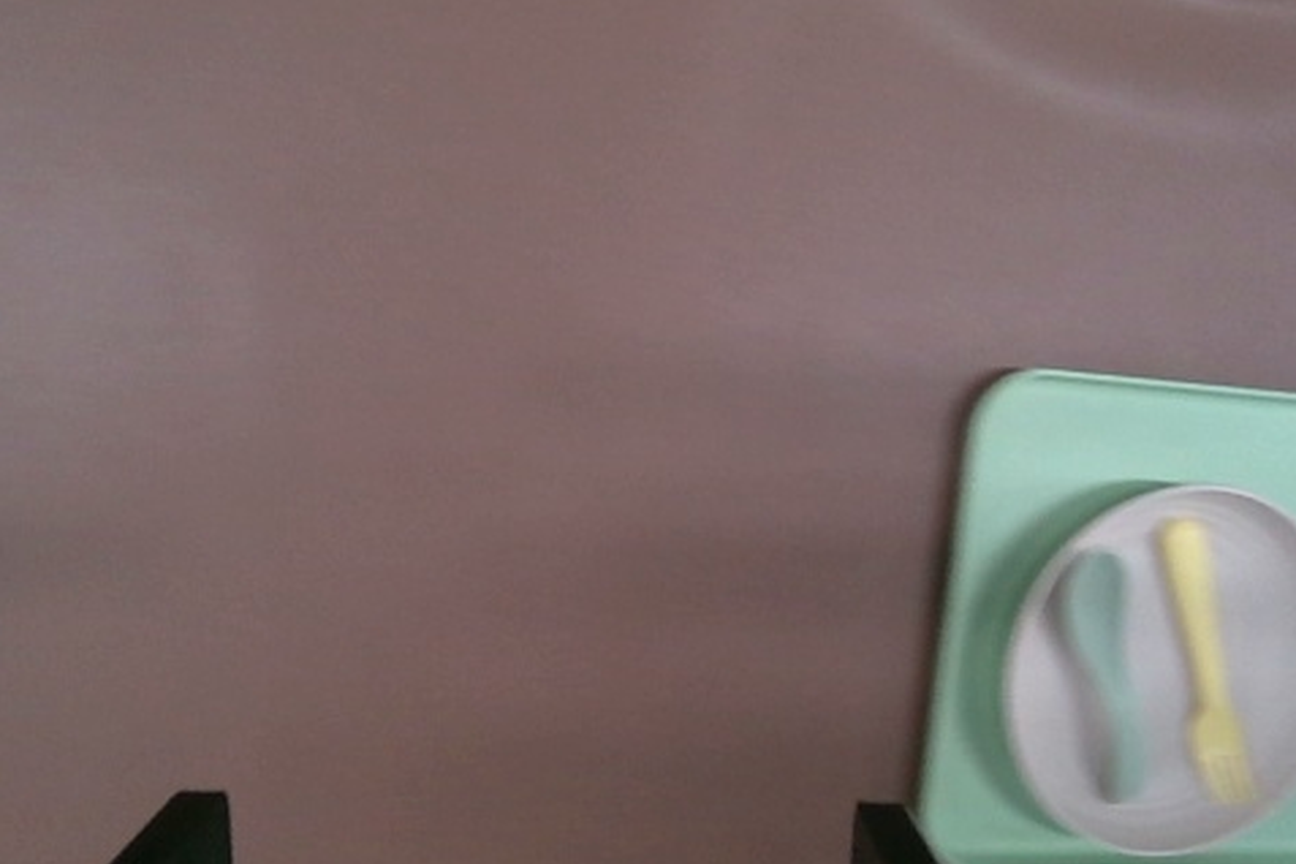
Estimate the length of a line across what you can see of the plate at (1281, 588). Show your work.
Physical span ≈ 19.5 cm
Edge pixels: (1177, 487), (1177, 851)
Apparent span = 851 - 487 = 364 px
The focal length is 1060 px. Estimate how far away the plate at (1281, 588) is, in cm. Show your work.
Distance = focal length × physical span / apparent span = 1060 × 19.5 / 364 = 56.8 cm
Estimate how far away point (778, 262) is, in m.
0.505
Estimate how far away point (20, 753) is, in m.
0.468
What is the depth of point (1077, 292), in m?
0.534
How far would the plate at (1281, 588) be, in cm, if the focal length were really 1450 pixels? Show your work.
Distance = focal length × physical span / apparent span = 1450 × 19.5 / 364 = 77.7 cm
